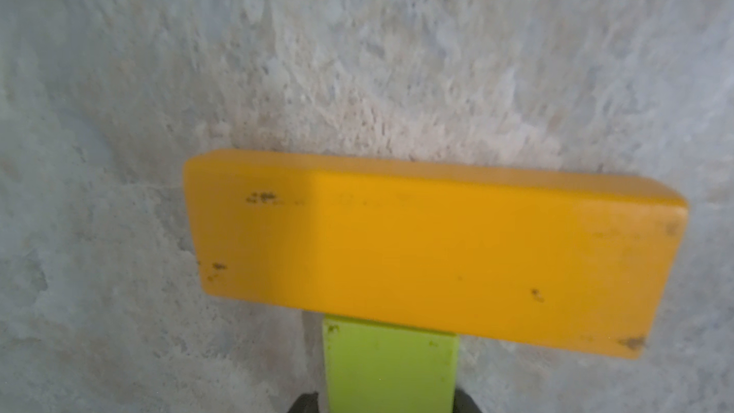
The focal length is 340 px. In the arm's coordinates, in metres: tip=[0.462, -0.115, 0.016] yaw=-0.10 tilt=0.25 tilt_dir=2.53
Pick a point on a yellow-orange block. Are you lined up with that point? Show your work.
Yellow-orange block: pixel (521, 255)
Where the gripper would land: (386, 406)
Gap right in the picture ≈ 0.027 m
Gap up in the picture ≈ 0.052 m
Picture right, in the arm's axes = (cos(yaw), sin(yaw)) = (cos(-0.10), sin(-0.10)) = (0.995, -0.100)
Picture up, in the arm's axes = (-sin(yaw), cos(yaw)) = (0.100, 0.995)
Move = gap right * picture right + gap up * picture up = 0.027 * (0.995, -0.100) + 0.052 * (0.100, 0.995) = (0.032, 0.049) m
New position = tip + move = (0.462, -0.115) + (0.032, 0.049) = (0.494, -0.066) m
Distance to move = sqrt(0.032^2 + 0.049^2) = 0.059 m
Lined up (within 0.02 m)? 0.059 >= 0.02, so no
